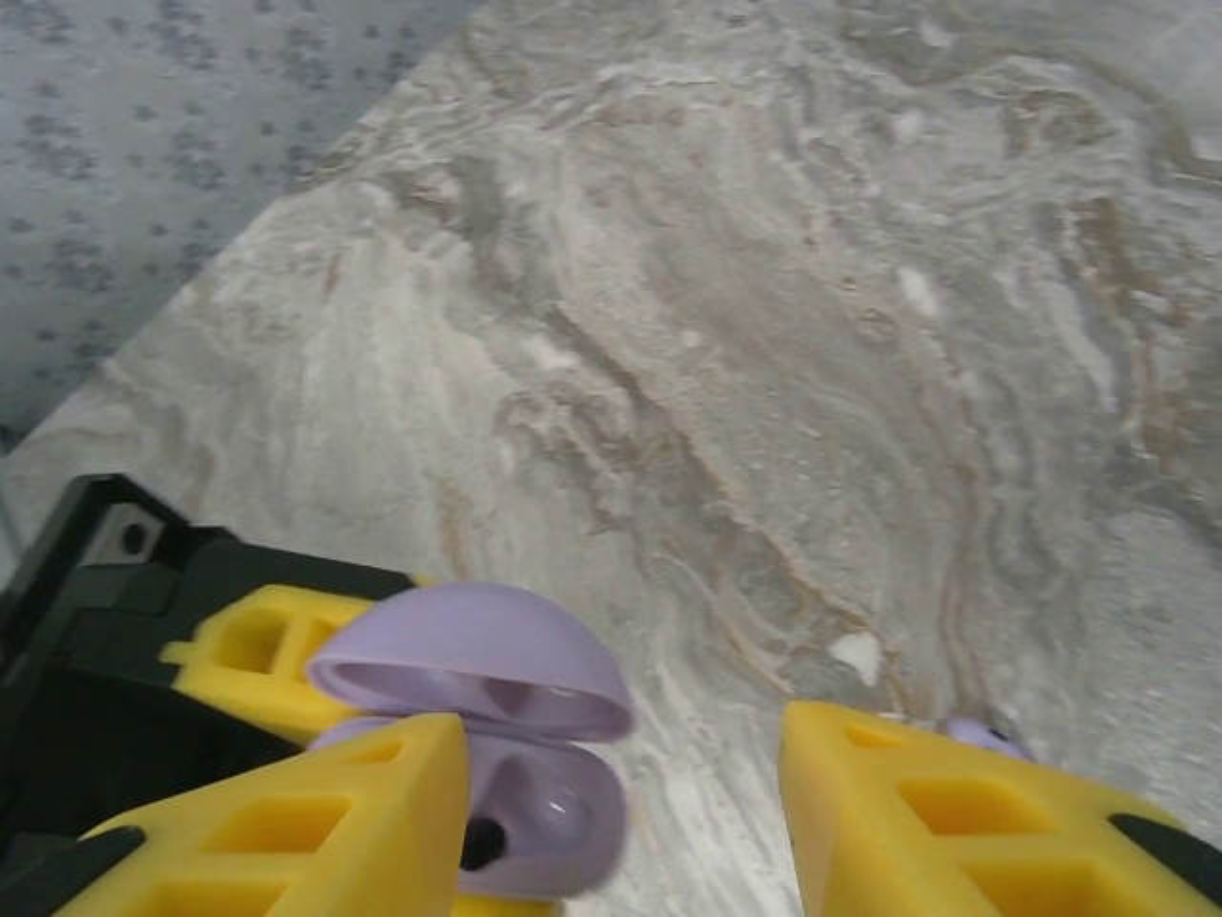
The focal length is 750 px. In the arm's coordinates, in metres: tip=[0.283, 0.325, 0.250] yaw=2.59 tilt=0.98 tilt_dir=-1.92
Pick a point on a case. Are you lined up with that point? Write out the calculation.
Case: at (516, 812)
Where the gripper would land if it went straight down: (797, 818)
Offset right in the picture ≈ -0.021 m
Offset up in the picture ≈ -0.007 m
Picture right, in the arm's axes = (cos(yaw), sin(yaw)) = (cos(2.59), sin(2.59)) = (-0.852, 0.524)
Picture up, in the arm's axes = (-sin(yaw), cos(yaw)) = (-0.524, -0.852)
Move = offset right · picture right + offset up · picture up = -0.021 · (-0.852, 0.524) + (-0.007) · (-0.524, -0.852) = (0.022, -0.005) m
Target = tip + move = (0.283, 0.325) + (0.022, -0.005) = (0.305, 0.320) m
Distance to move = √(0.022² + (-0.005)²) = 0.023 m
Lined up (within 0.02 m)? 0.023 ≥ 0.02, so no
